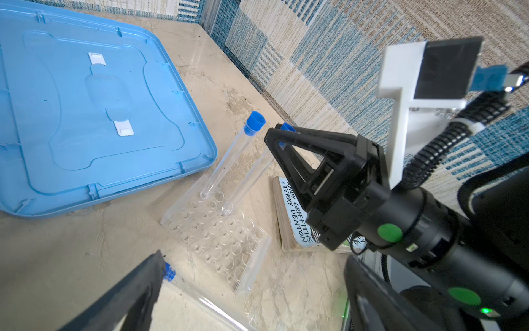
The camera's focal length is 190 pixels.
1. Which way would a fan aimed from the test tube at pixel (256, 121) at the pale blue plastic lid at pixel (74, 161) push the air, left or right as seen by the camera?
Left.
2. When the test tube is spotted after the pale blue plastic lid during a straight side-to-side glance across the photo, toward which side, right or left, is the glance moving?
Right.
